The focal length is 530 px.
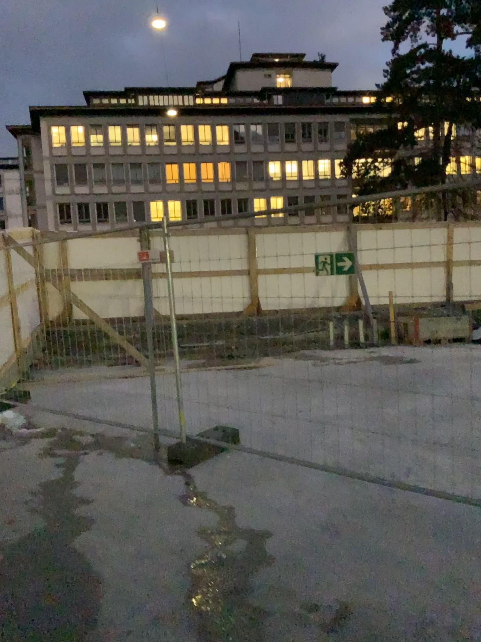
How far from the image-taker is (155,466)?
4.18 metres

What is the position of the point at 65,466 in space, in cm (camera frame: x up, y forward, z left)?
(-122, 425, 139)

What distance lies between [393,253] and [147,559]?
7.27ft

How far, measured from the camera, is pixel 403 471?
3684 millimetres

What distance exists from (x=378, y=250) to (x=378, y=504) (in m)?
1.61

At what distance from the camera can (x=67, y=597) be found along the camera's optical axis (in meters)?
2.55

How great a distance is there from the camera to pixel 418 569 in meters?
2.66

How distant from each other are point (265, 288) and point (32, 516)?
7.12 ft

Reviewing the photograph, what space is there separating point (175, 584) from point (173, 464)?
160cm

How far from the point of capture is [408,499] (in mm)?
3430

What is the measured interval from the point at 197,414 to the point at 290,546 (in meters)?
1.78

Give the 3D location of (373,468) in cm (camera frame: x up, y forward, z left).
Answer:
(-111, 381, -96)

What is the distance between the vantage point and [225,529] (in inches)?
124

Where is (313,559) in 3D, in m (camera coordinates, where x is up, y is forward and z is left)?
(-1.28, 2.78, -0.39)

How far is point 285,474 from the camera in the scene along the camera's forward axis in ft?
12.8

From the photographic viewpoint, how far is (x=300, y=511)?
3326 mm

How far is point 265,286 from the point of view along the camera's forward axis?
385 centimetres
